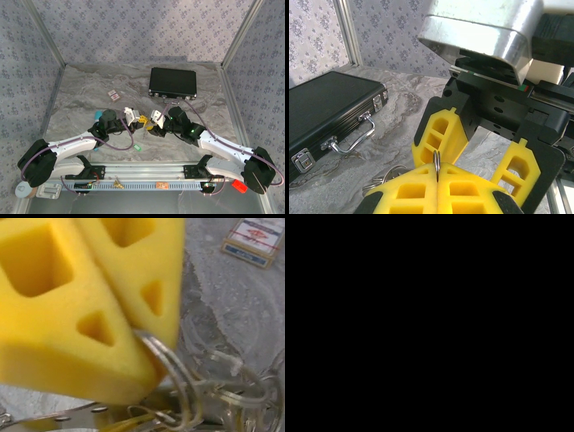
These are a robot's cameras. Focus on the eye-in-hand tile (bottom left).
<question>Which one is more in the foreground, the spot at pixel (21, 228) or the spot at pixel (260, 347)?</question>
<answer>The spot at pixel (21, 228)</answer>
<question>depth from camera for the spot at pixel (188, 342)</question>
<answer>30.7cm</answer>
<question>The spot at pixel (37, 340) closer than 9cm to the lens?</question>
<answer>Yes</answer>
